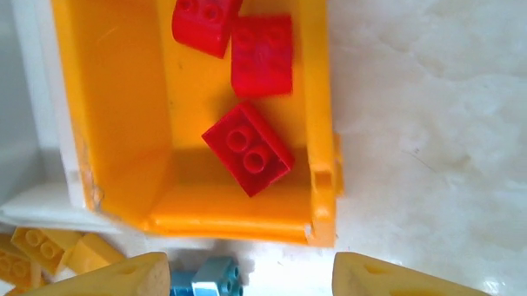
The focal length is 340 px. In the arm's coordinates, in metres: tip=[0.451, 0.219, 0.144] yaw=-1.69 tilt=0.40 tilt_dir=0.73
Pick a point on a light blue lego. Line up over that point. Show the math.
Light blue lego: pixel (216, 283)
Going straight down, the gripper lands at: (310, 159)
Gap right in the picture ~ -0.054 m
Gap up in the picture ~ -0.080 m
Picture right, in the arm's axes = (cos(yaw), sin(yaw)) = (cos(-1.69), sin(-1.69)) = (-0.119, -0.993)
Picture up, in the arm's axes = (-sin(yaw), cos(yaw)) = (0.993, -0.119)
Move = gap right * picture right + gap up * picture up = -0.054 * (-0.119, -0.993) + (-0.080) * (0.993, -0.119) = (-0.073, 0.063) m
Target = tip + move = (0.451, 0.219) + (-0.073, 0.063) = (0.378, 0.282) m
Length of the move = sqrt((-0.073)**2 + 0.063**2) = 0.096 m
Lined up to begin with (within 0.02 m)? 0.096 >= 0.02, so no
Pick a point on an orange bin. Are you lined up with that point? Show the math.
Orange bin: pixel (145, 93)
Going straight down, the gripper lands at: (310, 159)
Gap right in the picture ~ -0.098 m
Gap up in the picture ~ 0.041 m
Picture right, in the arm's axes = (cos(yaw), sin(yaw)) = (cos(-1.69), sin(-1.69)) = (-0.119, -0.993)
Picture up, in the arm's axes = (-sin(yaw), cos(yaw)) = (0.993, -0.119)
Move = gap right * picture right + gap up * picture up = -0.098 * (-0.119, -0.993) + 0.041 * (0.993, -0.119) = (0.052, 0.092) m
Target = tip + move = (0.451, 0.219) + (0.052, 0.092) = (0.503, 0.311) m
Length of the move = sqrt(0.052**2 + 0.092**2) = 0.106 m
Lined up (within 0.02 m)? 0.106 >= 0.02, so no
